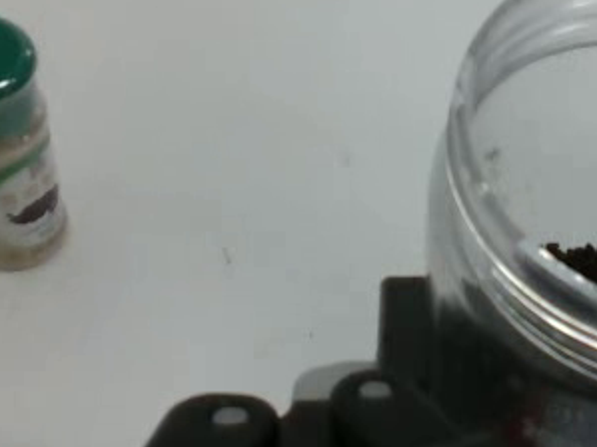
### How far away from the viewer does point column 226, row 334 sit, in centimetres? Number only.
46.5

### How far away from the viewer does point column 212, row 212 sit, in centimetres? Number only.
49.4

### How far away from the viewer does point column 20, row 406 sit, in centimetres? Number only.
44.7

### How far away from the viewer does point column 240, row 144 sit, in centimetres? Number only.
51.3

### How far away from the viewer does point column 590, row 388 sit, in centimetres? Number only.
15.4

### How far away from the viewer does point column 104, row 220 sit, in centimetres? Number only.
48.9

